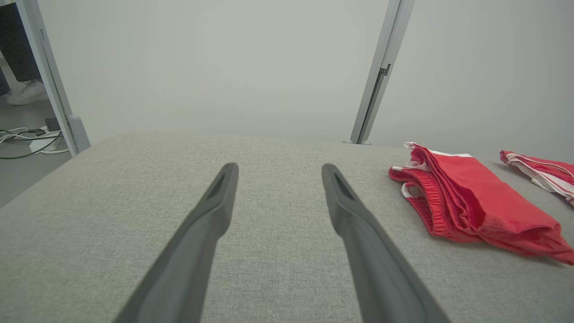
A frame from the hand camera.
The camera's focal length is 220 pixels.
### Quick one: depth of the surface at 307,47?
Approximately 61.8 cm

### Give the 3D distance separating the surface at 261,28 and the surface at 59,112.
Approximately 76.3 cm

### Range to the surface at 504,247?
Approximately 24.0 cm

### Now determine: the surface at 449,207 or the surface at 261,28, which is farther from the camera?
The surface at 261,28

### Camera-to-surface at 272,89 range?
Approximately 68.0 cm

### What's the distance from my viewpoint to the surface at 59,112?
Approximately 73.4 cm

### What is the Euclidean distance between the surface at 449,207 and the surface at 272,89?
Approximately 56.1 cm

